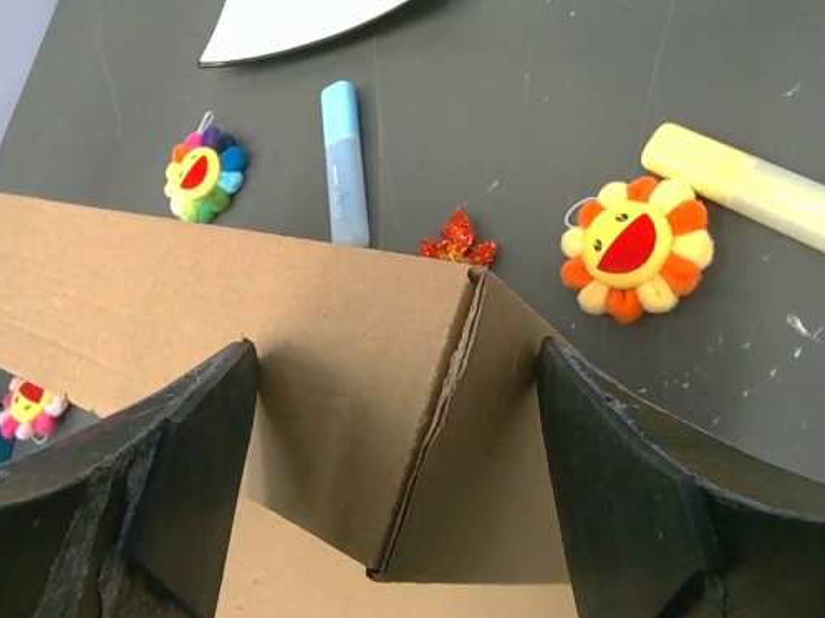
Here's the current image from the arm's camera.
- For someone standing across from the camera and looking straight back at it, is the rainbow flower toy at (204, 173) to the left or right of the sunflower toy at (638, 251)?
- Right.
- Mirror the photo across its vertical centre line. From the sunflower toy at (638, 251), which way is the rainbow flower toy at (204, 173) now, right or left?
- Right.
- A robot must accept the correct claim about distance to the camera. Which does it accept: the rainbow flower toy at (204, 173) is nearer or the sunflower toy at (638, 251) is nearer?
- The sunflower toy is nearer.
